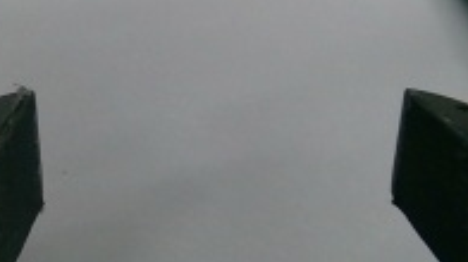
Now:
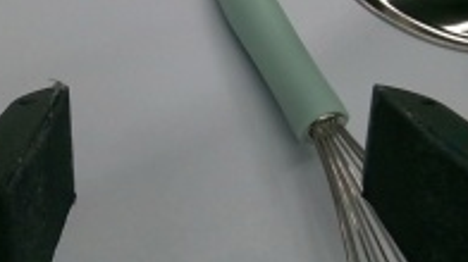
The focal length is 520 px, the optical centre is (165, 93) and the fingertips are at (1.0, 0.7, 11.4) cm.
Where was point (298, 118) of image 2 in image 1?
out of view
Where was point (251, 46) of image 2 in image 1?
out of view
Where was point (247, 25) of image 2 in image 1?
out of view
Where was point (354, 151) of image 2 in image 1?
out of view
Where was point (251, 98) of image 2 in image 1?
[466, 26]
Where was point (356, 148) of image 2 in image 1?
out of view
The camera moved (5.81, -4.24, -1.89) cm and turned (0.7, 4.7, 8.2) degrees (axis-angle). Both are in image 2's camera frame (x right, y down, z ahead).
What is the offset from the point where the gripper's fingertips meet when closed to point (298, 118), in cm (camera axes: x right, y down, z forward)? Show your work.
In image 1: out of view, so can't triangulate
Estimated depth ≈ 20.6 cm
Right of the camera = (x − centre x) × depth ÷ focal length = (298 − 165) × 20.6 ÷ 520 = 5.3 cm
Down from the camera = (y − centre y) × depth ÷ focal length = (118 − 93) × 20.6 ÷ 520 = 1.0 cm
Offset = (right, down, depth) − fingertips = (5.3, 1.0, 20.6) − (1.0, 0.7, 11.4) = (4.3, 0.3, 9.2) cm
Would closing now pinch that exact spot? no
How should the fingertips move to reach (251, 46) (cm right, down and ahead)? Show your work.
In image 1: out of view, so can't triangulate
Estimated depth ≈ 23.5 cm
Right of the camera = (x − centre x) × depth ÷ focal length = (251 − 165) × 23.5 ÷ 520 = 3.9 cm
Down from the camera = (y − centre y) × depth ÷ focal length = (46 − 93) × 23.5 ÷ 520 = -2.1 cm
Offset = (right, down, depth) − fingertips = (3.9, -2.1, 23.5) − (1.0, 0.7, 11.4) = (2.9, -2.8, 12.1) cm
Would closing now pinch that exact spot? no
